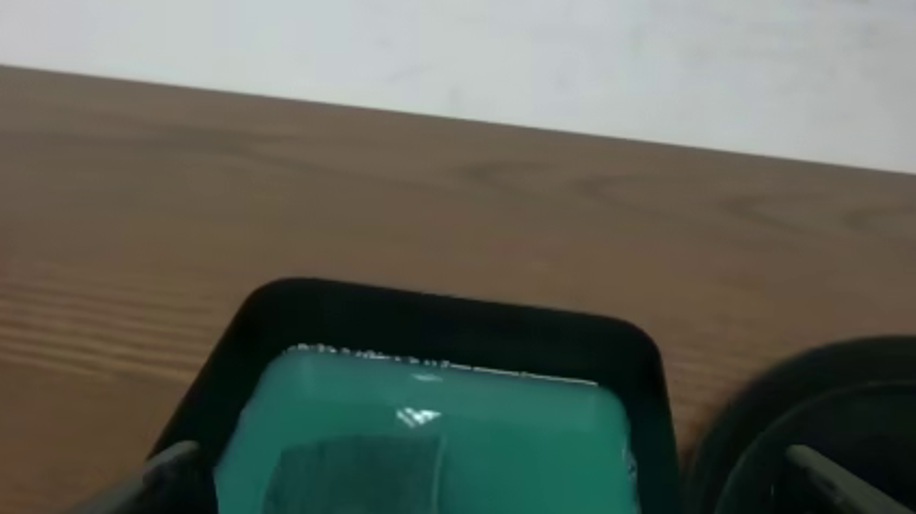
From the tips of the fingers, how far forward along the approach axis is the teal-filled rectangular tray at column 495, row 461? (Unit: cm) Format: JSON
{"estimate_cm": 15.2}

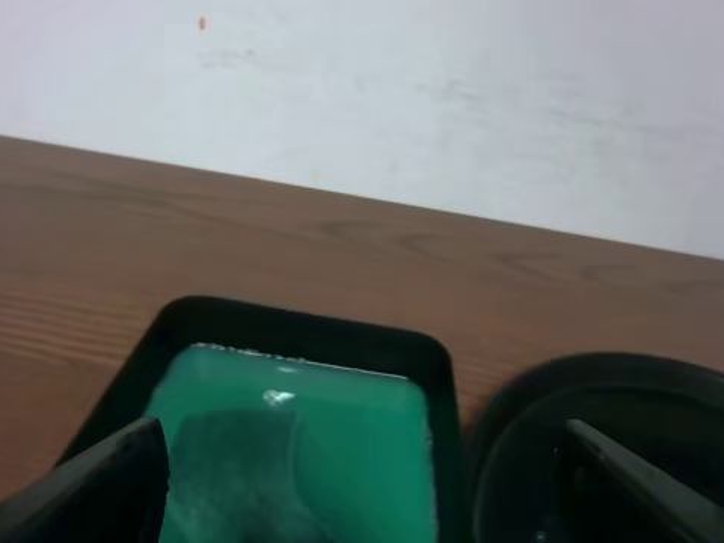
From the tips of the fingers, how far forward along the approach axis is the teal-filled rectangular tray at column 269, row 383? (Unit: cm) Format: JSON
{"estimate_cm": 18.4}

